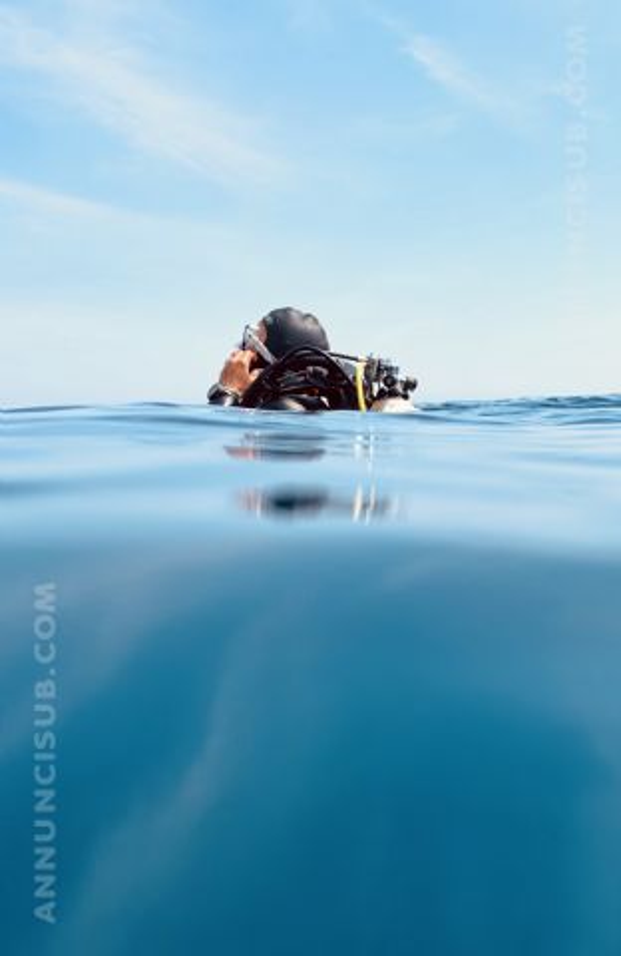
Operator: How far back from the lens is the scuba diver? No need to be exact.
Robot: roughly 4.2 m
